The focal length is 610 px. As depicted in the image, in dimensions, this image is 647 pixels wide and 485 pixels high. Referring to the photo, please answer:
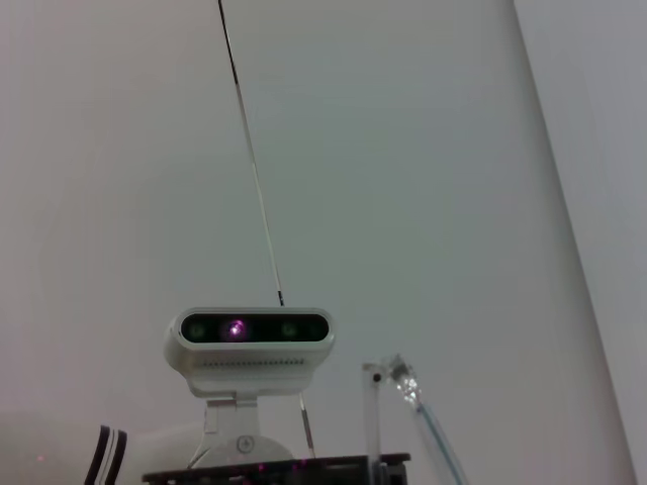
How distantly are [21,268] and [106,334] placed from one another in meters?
0.111

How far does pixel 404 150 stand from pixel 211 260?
254 millimetres

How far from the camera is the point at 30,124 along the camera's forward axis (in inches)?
25.63

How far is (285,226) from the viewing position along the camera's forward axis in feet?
2.255

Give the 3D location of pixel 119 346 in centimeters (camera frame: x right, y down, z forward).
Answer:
(-22.4, 10.9, 65.5)

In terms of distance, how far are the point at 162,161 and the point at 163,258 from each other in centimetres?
10.6

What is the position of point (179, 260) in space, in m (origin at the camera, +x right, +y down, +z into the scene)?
(-0.165, 0.018, 0.669)

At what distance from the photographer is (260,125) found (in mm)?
686

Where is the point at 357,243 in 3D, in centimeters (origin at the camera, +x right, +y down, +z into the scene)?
(3.1, -0.1, 69.9)

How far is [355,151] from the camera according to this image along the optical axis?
0.701 m

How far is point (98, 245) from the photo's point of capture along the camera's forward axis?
65.7cm

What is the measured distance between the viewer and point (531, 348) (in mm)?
723

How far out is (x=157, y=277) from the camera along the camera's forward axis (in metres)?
0.665

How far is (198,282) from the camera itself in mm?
671

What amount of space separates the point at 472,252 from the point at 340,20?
1.009 ft

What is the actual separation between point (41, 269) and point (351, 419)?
1.216ft

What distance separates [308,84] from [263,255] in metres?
0.201

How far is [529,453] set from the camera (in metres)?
0.717
